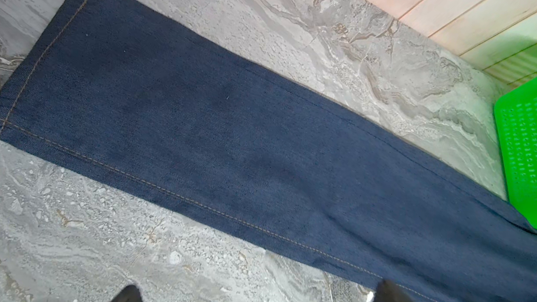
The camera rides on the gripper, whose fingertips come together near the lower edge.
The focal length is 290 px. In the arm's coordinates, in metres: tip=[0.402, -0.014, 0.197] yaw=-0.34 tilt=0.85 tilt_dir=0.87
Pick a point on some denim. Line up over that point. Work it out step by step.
Denim: at (128, 100)
Spot straight below the gripper: (174, 259)
Error right in the picture ≈ -0.053 m
Error up in the picture ≈ 0.130 m
Picture right, in the arm's axes = (cos(yaw), sin(yaw)) = (cos(-0.34), sin(-0.34)) = (0.943, -0.333)
Picture up, in the arm's axes = (-sin(yaw), cos(yaw)) = (0.333, 0.943)
Move = error right · picture right + error up · picture up = -0.053 · (0.943, -0.333) + 0.130 · (0.333, 0.943) = (-0.007, 0.140) m
Goal = tip + move = (0.402, -0.014) + (-0.007, 0.140) = (0.395, 0.126) m
Length of the move = √((-0.007)² + 0.140²) = 0.140 m
Lined up to begin with (within 0.02 m)? 0.140 ≥ 0.02, so no
